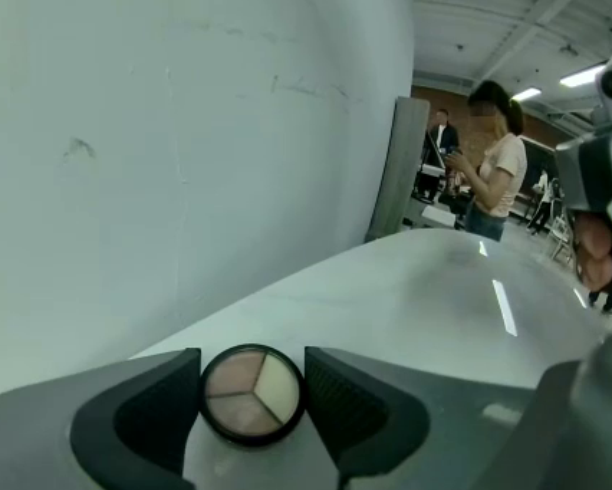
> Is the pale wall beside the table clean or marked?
It is marked, with a few dark scuffs and faint scratches.
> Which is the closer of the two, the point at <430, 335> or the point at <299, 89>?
point at <430, 335>
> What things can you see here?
There is a round palette between two dark gripper fingers, a glossy white table, a pale wall, and people in a room with ceiling lights.
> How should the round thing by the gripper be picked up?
Grip it gently by its dark rim and keep it level, so the pressed colours inside aren't touched or cracked.
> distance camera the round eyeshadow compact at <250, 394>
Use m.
0.081
